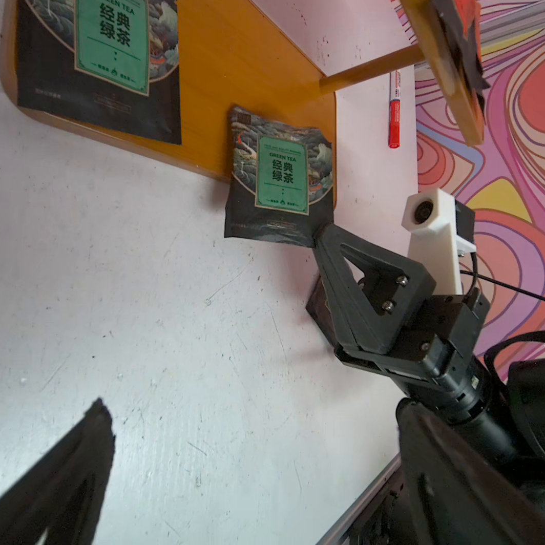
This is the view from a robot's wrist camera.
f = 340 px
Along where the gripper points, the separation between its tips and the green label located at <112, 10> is 13 cm.
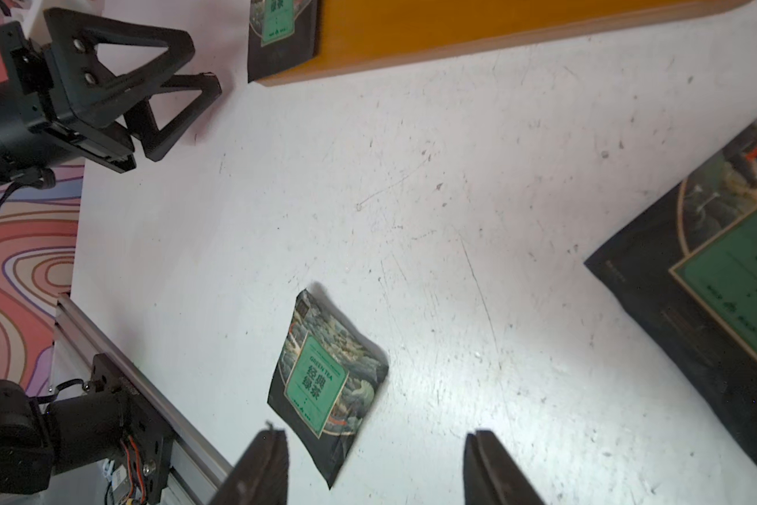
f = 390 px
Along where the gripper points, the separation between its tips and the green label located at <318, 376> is 11 cm.
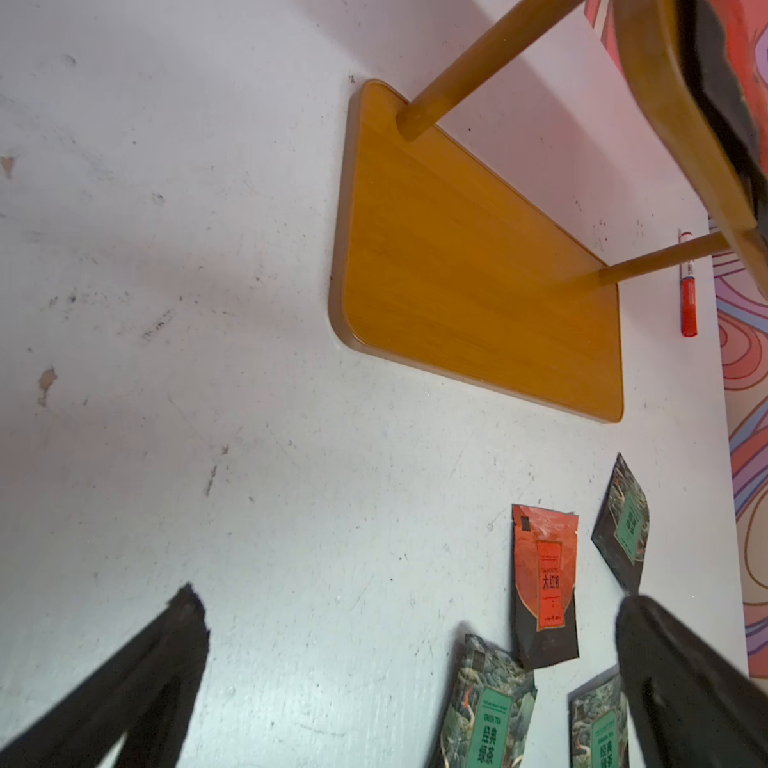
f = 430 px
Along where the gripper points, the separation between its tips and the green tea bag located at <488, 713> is 6 cm.
